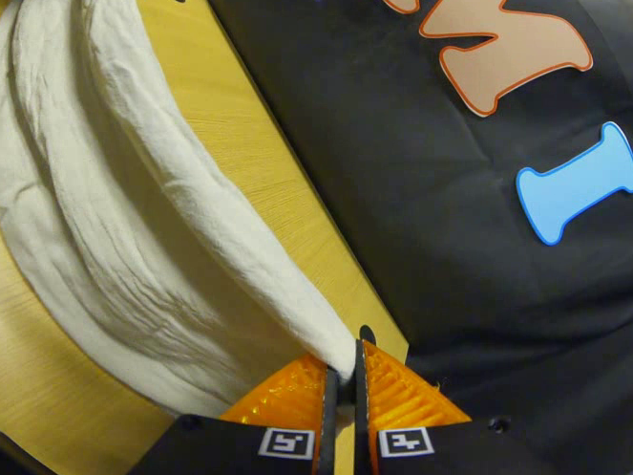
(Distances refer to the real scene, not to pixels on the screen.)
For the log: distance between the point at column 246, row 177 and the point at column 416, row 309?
Roughly 44.7 centimetres.

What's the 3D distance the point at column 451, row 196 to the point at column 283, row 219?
It's about 29.0 centimetres.

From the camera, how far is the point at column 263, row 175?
48.0 centimetres or so.

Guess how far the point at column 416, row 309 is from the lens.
Around 60.4 centimetres.

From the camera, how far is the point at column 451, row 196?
About 48.9 centimetres.

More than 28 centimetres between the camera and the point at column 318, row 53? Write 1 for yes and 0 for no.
1

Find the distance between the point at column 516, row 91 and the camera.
That's 37.9 centimetres.

